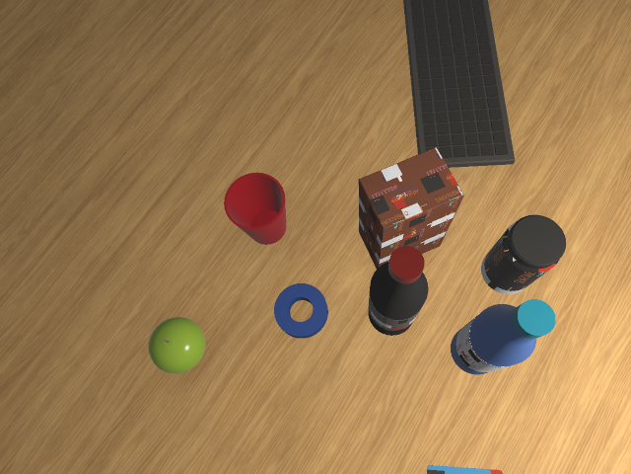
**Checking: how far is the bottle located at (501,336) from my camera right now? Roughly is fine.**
About 45 cm

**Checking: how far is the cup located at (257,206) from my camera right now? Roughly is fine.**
About 69 cm

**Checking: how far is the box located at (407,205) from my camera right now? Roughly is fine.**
About 51 cm

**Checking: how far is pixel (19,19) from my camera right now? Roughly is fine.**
About 87 cm

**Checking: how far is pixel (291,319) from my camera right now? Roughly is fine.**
About 63 cm

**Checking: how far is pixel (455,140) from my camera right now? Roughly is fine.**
About 70 cm

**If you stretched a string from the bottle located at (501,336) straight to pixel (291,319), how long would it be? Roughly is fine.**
About 27 cm

